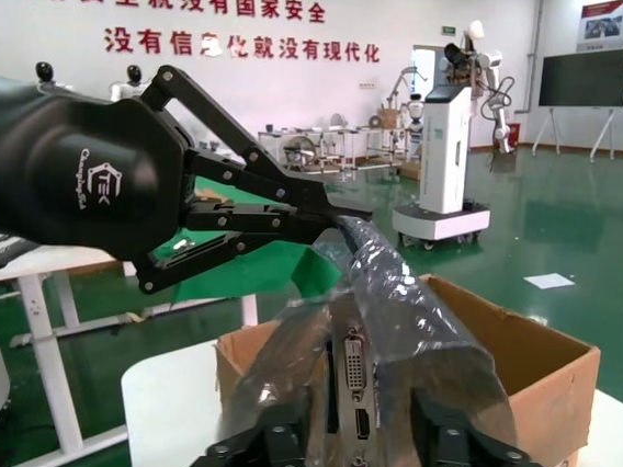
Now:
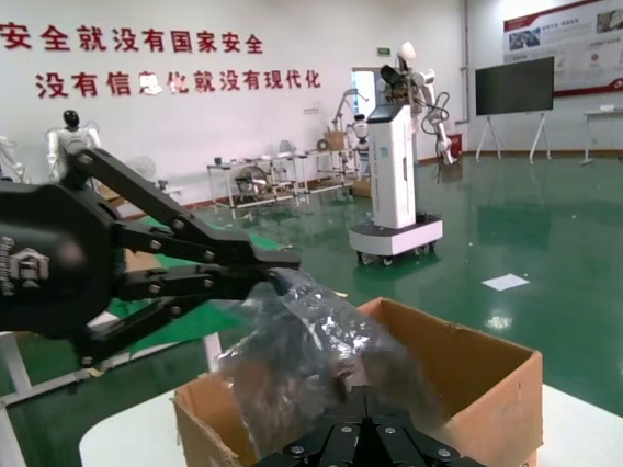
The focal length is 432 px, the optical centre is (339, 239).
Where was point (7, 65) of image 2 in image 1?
[79, 16]
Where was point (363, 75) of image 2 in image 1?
[424, 53]
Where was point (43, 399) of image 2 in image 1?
[88, 336]
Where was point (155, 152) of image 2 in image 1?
hidden
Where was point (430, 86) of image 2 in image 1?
[495, 68]
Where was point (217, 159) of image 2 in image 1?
[269, 126]
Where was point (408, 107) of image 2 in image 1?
[469, 90]
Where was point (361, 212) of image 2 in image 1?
[406, 193]
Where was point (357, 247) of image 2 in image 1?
[399, 228]
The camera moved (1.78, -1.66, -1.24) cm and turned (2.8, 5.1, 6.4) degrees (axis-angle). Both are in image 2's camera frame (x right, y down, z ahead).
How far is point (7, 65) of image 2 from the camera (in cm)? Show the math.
Match in image 1: (79, 16)
Lens distortion: small
Corrected for the turn = (79, 16) rotated by (-2.8, -5.1, -6.4) degrees = (7, 63)
Shift in y = 63 − 65 = -2 px, too small to triangulate
Estimated depth ≈ 496.0 cm
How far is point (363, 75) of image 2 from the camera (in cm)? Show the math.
Match in image 1: (424, 53)
Lens distortion: small
Corrected for the turn = (424, 53) rotated by (-2.8, -5.1, -6.4) degrees = (364, 74)
Shift in x = 364 − 363 = 1 px, too small to triangulate
Estimated depth ≈ 719.2 cm
